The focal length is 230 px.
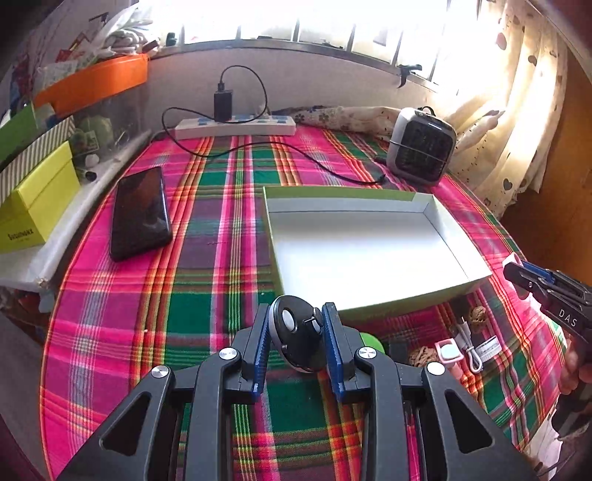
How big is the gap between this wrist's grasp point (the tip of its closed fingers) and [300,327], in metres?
0.02

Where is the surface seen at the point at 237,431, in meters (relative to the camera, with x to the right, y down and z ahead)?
(-0.038, 0.118, 0.112)

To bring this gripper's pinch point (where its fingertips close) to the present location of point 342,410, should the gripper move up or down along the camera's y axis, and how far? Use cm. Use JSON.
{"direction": "down", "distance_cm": 7.7}

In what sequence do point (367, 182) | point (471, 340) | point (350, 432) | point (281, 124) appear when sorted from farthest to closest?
point (281, 124), point (367, 182), point (471, 340), point (350, 432)

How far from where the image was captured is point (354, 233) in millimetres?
248

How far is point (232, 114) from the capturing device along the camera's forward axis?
0.48m

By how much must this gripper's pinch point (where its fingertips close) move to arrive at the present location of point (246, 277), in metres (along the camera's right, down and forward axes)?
(-0.042, -0.012, 0.063)

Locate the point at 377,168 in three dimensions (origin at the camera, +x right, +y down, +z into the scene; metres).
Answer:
(0.150, -0.153, 0.380)

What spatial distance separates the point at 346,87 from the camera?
0.47 m

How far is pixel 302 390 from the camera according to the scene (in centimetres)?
13.8

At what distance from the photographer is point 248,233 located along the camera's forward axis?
23.0 cm

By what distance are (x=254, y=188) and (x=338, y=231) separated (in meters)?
0.12

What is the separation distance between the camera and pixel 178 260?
196 mm

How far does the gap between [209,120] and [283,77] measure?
0.21 metres

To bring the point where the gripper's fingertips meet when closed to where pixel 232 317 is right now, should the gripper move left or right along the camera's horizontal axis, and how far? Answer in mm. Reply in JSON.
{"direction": "left", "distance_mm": 49}

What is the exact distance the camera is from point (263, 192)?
0.719ft

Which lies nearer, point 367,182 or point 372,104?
point 367,182

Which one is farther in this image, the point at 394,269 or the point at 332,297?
the point at 394,269

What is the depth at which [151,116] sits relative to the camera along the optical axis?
425mm

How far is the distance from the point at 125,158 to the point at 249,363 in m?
0.48

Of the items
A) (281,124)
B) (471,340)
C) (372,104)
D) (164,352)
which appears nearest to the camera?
(164,352)

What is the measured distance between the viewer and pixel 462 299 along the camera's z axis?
0.678 ft

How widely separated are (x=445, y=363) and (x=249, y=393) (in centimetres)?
14.4

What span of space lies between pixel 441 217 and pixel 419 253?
7.8cm

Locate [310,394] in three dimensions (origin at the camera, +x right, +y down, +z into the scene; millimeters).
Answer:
(11, 99, 137)

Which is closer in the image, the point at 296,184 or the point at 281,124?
the point at 296,184

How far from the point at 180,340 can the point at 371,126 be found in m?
0.58
